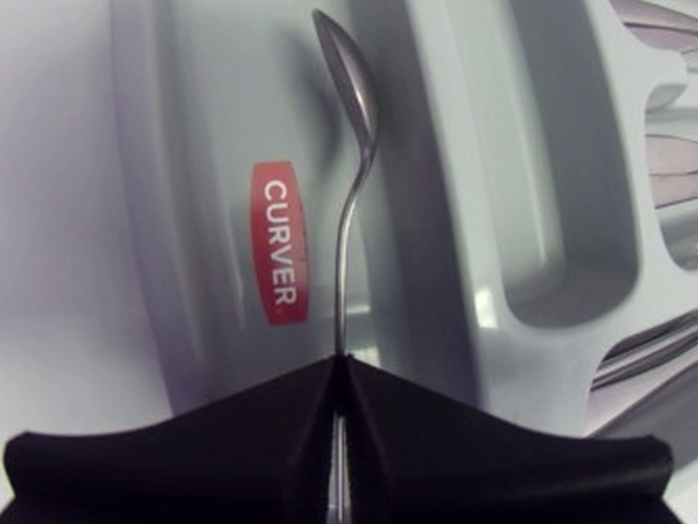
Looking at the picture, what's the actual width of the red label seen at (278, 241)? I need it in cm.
My estimate is 1.5 centimetres.
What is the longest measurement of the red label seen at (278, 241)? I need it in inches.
1.7 inches end to end.
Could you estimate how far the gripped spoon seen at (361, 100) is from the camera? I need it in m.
Its depth is about 0.110 metres.
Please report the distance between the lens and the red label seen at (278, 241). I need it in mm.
Its depth is about 126 millimetres.
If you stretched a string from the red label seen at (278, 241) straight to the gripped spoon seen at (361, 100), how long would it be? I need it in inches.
It comes to 1.7 inches.
